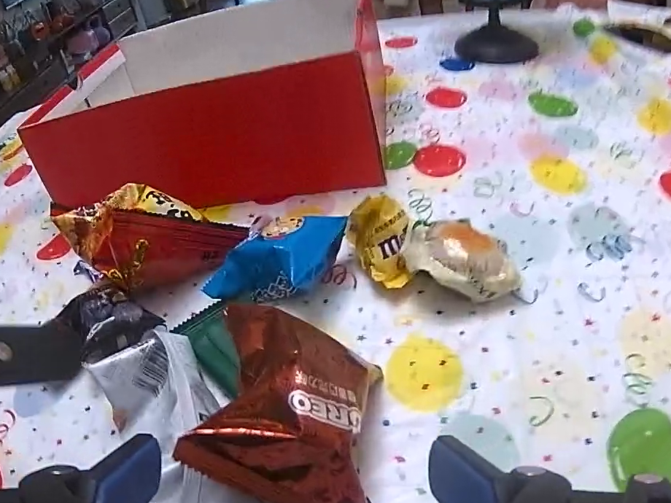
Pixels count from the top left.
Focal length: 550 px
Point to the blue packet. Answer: (286, 258)
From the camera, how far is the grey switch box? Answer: I don't see the grey switch box anywhere in the frame.
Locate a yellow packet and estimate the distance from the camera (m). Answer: (381, 243), 0.298 metres
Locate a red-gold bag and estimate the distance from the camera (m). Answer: (155, 243), 0.315 metres
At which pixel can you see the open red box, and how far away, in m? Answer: (221, 141), 0.365 metres
